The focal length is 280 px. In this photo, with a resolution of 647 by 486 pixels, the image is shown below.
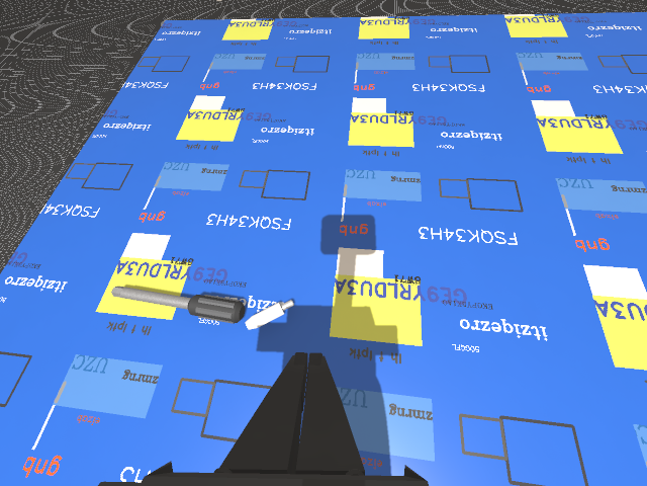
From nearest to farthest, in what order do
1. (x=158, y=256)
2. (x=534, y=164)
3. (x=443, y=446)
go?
(x=443, y=446) → (x=158, y=256) → (x=534, y=164)

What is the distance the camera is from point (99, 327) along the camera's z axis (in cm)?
25.6

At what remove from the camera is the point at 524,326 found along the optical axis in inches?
9.14

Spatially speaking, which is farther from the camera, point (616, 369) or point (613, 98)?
point (613, 98)

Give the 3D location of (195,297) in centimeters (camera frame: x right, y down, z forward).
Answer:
(-11.0, 4.7, 24.4)

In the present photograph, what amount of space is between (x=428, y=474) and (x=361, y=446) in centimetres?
4.7

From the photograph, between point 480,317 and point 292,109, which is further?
point 292,109

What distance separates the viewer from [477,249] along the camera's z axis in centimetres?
26.5

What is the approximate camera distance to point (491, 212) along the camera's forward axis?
28.2 centimetres

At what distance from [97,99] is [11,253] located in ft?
2.90

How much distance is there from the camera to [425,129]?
0.34 metres

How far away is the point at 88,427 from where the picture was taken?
220mm

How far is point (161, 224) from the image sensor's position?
302mm

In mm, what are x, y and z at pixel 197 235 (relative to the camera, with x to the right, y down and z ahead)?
(-130, -8, 292)

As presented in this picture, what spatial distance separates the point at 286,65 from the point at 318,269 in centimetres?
32.4

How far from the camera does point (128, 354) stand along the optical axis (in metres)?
0.24

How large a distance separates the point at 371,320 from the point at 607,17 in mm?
569
